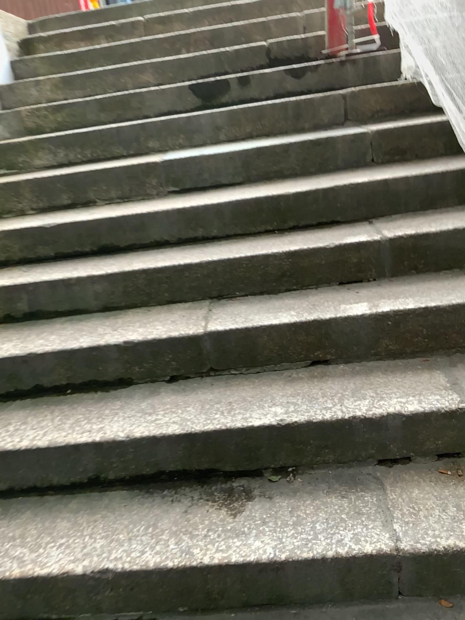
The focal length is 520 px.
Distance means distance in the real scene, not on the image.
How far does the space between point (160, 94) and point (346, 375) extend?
237cm

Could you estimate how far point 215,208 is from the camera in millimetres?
2342

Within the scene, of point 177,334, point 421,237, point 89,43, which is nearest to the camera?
point 177,334

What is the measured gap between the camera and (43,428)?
5.66 ft

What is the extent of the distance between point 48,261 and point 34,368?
69cm

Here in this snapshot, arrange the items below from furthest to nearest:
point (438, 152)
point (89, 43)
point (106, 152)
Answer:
point (89, 43) > point (106, 152) > point (438, 152)

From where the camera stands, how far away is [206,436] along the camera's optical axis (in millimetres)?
1585

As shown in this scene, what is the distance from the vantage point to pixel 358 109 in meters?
2.80

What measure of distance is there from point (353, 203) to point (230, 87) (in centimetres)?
147

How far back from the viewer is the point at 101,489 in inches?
65.5

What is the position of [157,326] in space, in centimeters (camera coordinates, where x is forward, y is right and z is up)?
(199, -28, -9)

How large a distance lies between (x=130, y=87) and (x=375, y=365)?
8.56 feet

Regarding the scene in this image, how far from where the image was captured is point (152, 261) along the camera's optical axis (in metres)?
2.21

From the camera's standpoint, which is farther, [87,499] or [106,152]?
[106,152]

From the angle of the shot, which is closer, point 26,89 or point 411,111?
point 411,111

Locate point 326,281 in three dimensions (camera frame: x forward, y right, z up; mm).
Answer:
(2068, 383, 89)

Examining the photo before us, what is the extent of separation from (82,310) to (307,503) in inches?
48.1

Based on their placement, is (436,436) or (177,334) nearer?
(436,436)

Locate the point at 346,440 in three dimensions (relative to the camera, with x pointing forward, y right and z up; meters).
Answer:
(1.57, 0.35, -0.42)

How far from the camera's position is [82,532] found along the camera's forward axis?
1.50 metres

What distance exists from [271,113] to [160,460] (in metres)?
2.03

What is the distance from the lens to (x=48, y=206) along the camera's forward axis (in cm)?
269

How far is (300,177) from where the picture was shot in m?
2.52
